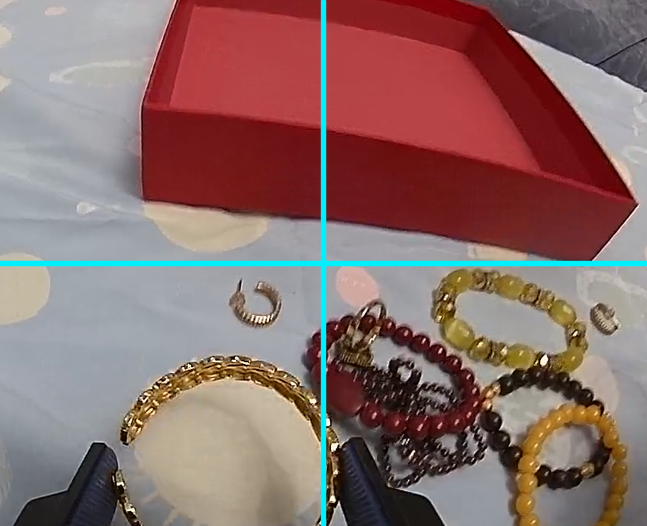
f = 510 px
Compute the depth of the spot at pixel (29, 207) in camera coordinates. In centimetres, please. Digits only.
19.2
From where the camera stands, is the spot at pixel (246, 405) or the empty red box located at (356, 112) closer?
spot at pixel (246, 405)
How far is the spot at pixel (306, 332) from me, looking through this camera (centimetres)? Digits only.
18.9
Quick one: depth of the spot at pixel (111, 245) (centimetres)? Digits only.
19.1
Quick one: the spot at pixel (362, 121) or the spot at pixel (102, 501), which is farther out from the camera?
spot at pixel (362, 121)
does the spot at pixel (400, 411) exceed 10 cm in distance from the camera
Yes
